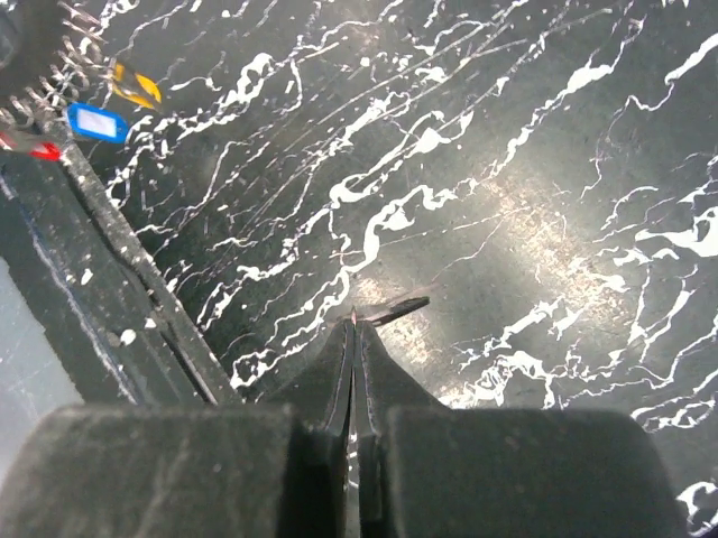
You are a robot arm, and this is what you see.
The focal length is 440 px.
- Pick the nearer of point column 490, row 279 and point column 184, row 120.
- Of point column 184, row 120 and point column 490, row 279, the one nearer the lens is point column 490, row 279.
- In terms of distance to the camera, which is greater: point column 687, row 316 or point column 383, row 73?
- As for point column 687, row 316 and point column 383, row 73, the farther away is point column 383, row 73.
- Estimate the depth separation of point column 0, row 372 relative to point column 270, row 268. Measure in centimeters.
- From the camera, point column 0, row 372 is more distant than point column 270, row 268 by 10.6 cm.
